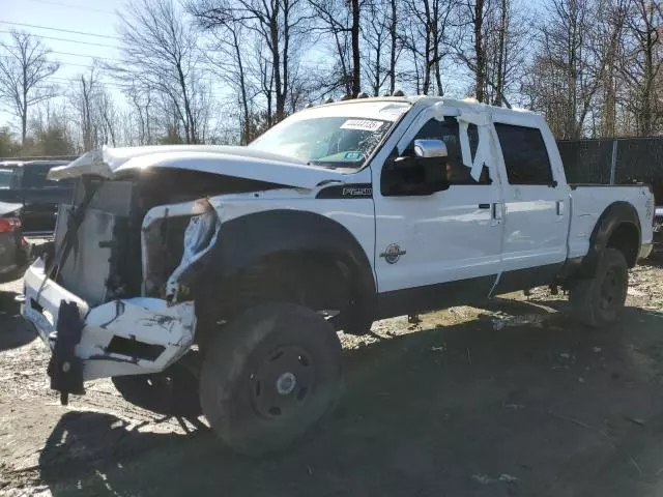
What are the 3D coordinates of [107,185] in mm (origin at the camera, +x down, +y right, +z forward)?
(-377, -1350, 3514)

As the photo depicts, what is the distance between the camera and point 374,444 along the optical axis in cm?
365

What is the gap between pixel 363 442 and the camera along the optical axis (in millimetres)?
3686

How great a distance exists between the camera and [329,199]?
11.8 ft

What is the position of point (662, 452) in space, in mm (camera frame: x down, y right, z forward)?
(1259, 2037, 3592)

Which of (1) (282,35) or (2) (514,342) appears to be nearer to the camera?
(2) (514,342)

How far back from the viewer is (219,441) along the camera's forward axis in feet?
12.0

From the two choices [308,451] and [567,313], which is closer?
[308,451]

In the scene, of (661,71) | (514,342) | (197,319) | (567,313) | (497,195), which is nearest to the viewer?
(197,319)

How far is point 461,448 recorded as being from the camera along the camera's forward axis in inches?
143

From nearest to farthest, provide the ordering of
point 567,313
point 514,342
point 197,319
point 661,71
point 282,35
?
point 197,319 < point 514,342 < point 567,313 < point 661,71 < point 282,35

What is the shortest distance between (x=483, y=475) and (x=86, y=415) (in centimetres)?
268

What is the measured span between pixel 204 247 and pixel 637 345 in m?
4.82

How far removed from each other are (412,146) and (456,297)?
4.13 feet

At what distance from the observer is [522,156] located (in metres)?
5.28

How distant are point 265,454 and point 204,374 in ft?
2.01

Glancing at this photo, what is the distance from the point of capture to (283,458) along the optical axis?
3.44 metres

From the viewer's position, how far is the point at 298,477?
3236 mm

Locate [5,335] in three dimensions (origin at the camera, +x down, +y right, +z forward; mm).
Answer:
(905, -3368, 6035)

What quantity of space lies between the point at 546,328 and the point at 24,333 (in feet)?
18.6

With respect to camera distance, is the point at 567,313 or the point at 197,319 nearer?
the point at 197,319

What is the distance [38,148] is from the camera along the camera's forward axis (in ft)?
145

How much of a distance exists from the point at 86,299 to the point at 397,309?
203cm
